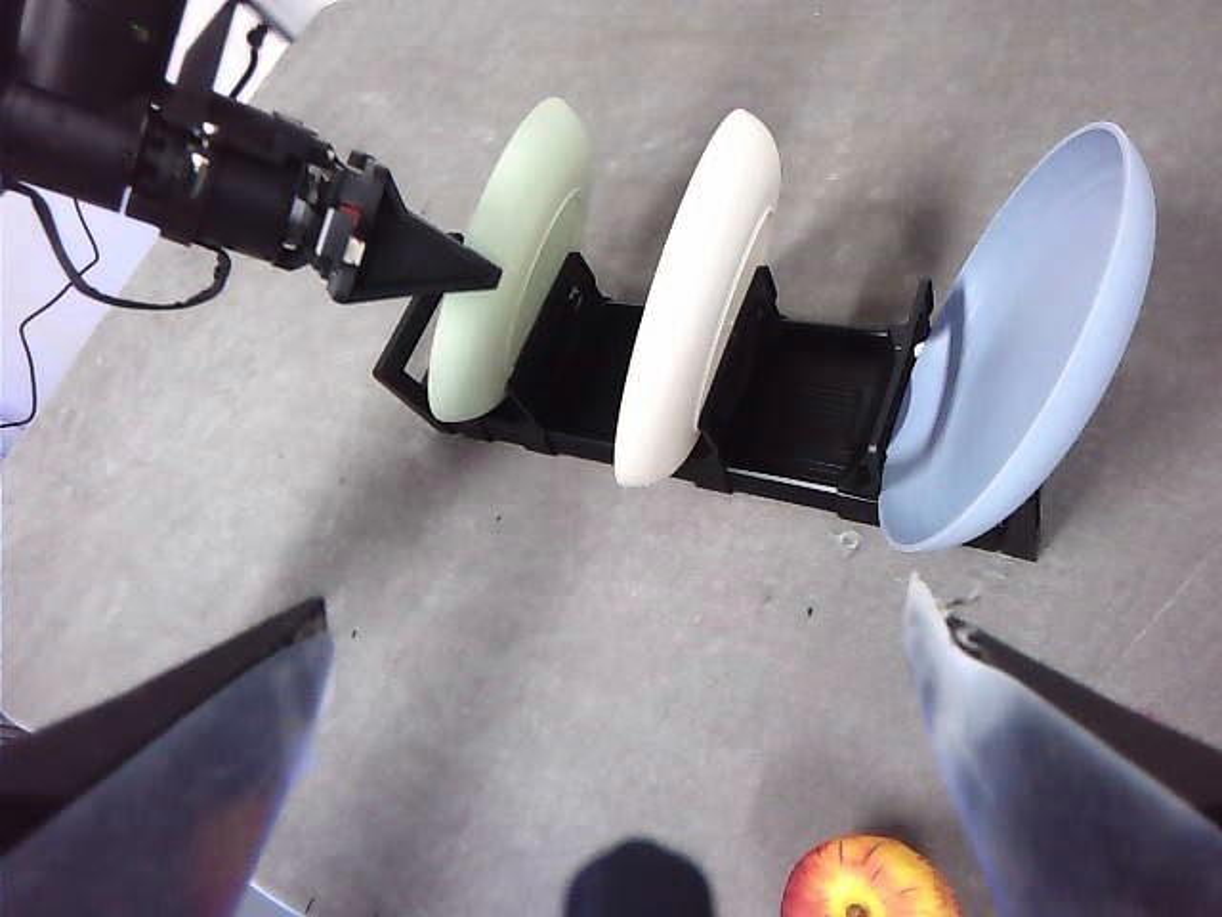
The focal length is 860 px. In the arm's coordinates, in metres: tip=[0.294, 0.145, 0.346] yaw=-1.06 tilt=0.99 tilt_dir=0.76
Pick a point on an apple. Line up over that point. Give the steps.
Apple: pixel (869, 885)
Where the gripper would land: (851, 865)
Gap right in the picture ≈ 0.006 m
Gap up in the picture ≈ -0.007 m
Picture right, in the arm's axes = (cos(yaw), sin(yaw)) = (cos(-1.06), sin(-1.06)) = (0.489, -0.872)
Picture up, in the arm's axes = (-sin(yaw), cos(yaw)) = (0.872, 0.489)
Move = gap right × picture right + gap up × picture up = 0.006 × (0.489, -0.872) + (-0.007) × (0.872, 0.489) = (-0.003, -0.009) m
Target = tip + move = (0.294, 0.145) + (-0.003, -0.009) = (0.291, 0.136) m
Distance to move = √((-0.003)² + (-0.009)²) = 0.009 m
Lined up before the move (within 0.02 m)? 0.009 < 0.02, so yes
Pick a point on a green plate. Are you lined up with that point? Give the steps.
Green plate: pixel (512, 251)
Where the gripper would land: (851, 865)
Gap right in the picture ≈ -0.121 m
Gap up in the picture ≈ 0.277 m
Picture right, in the arm's axes = (cos(yaw), sin(yaw)) = (cos(-1.06), sin(-1.06)) = (0.489, -0.872)
Picture up, in the arm's axes = (-sin(yaw), cos(yaw)) = (0.872, 0.489)
Move = gap right × picture right + gap up × picture up = -0.121 × (0.489, -0.872) + 0.277 × (0.872, 0.489) = (0.182, 0.241) m
Target = tip + move = (0.294, 0.145) + (0.182, 0.241) = (0.476, 0.386) m
Distance to move = √(0.182² + 0.241²) = 0.302 m
Lined up (within 0.02 m)? 0.302 ≥ 0.02, so no
